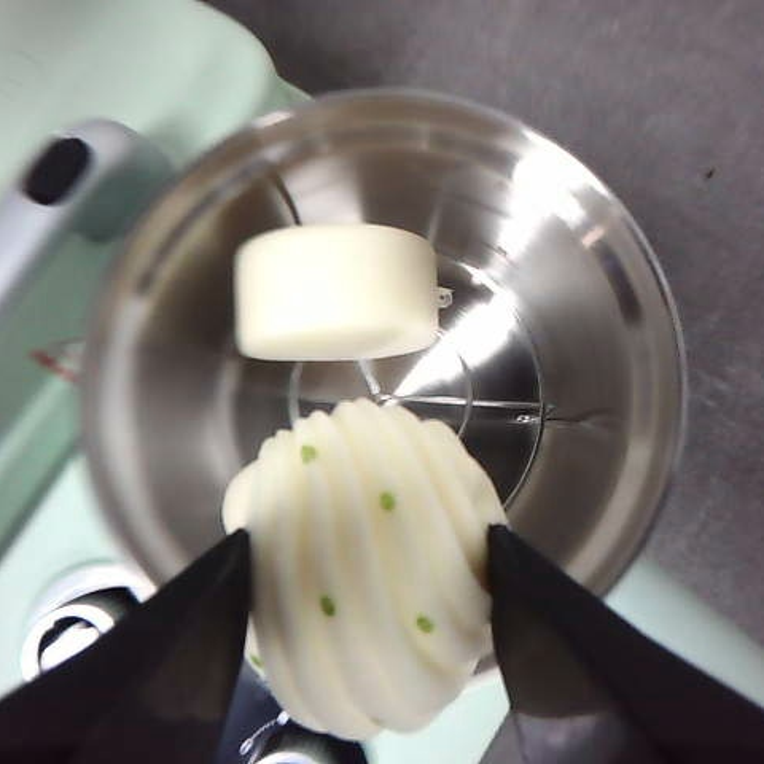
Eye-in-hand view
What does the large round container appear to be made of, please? Shiny metal, perhaps stainless steel
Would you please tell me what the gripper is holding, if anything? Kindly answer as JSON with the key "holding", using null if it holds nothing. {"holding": "pale pleated bun with green specks"}
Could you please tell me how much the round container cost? I'm sorry, but I can't tell its price from a photo.
Please estimate the real-world length of the pleated bun at column 366, row 557, taking its longest visible dimension. Answer in centimetres. 5.4 cm
